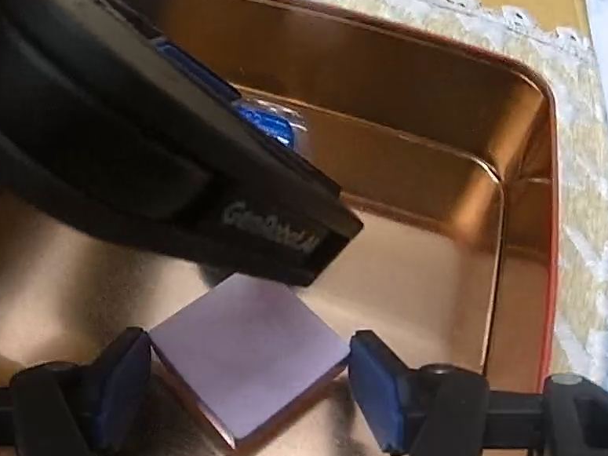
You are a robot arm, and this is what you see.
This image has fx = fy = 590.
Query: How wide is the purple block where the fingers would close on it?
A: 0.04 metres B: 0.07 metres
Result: A
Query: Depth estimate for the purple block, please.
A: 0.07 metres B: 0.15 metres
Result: B
